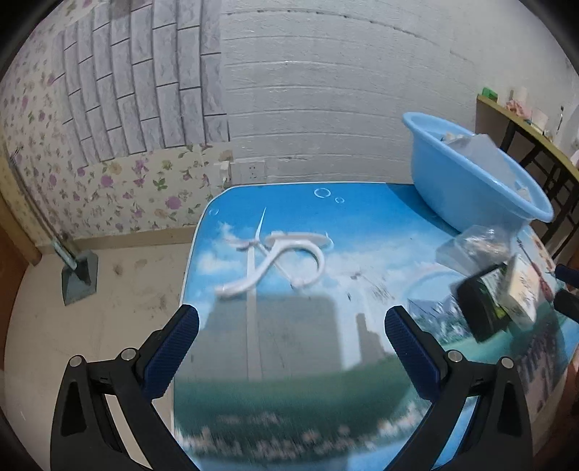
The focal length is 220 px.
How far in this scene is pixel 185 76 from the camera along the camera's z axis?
1.417 ft

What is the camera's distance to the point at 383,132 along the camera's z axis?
24.58 inches

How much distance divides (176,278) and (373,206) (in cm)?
80.5

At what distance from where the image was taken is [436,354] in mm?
62

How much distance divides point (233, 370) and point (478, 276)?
216 millimetres

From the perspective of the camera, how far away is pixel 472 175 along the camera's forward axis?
0.149 metres

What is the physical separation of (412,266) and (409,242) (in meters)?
0.033

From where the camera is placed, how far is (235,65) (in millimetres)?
436

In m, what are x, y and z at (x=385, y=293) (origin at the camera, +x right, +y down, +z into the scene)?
(0.077, 0.042, 0.167)

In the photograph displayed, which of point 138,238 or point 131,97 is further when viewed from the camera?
point 138,238

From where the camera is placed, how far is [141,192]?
2.273ft

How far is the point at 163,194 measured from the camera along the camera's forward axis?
71.9 cm

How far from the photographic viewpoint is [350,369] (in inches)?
4.98

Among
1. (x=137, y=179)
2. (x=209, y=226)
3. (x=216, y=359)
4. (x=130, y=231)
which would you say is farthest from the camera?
(x=130, y=231)

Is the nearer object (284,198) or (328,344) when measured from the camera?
(328,344)

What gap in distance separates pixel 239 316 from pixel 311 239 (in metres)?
0.087

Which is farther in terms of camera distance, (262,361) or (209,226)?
(209,226)

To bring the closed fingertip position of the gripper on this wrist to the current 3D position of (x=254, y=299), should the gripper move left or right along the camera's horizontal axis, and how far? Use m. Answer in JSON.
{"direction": "left", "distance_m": 0.028}

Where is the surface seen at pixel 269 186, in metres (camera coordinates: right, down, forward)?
(-0.026, -0.068, 0.265)

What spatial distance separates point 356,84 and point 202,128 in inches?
18.55

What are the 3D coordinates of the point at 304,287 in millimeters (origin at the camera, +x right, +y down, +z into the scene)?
(11, 35, 171)

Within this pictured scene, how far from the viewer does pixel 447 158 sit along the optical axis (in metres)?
0.168

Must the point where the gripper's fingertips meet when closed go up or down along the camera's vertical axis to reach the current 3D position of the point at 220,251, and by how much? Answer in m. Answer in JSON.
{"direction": "up", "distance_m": 0.026}

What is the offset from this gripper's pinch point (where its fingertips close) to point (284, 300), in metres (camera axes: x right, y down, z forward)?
(-0.004, 0.009, 0.033)

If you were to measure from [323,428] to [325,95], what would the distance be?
69.0 cm

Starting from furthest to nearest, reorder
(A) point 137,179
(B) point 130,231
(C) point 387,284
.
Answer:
1. (B) point 130,231
2. (A) point 137,179
3. (C) point 387,284

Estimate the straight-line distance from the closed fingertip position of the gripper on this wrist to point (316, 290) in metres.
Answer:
0.044
